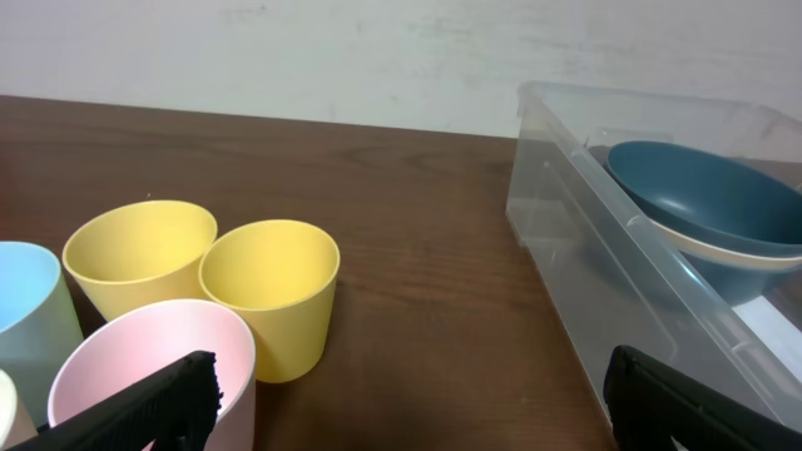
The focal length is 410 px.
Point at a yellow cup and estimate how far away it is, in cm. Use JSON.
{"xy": [271, 263], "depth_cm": 27.4}
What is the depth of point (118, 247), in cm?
25.6
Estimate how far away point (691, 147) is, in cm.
43.3
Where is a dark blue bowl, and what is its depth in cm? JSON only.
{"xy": [714, 199], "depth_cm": 39.8}
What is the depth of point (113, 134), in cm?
50.4
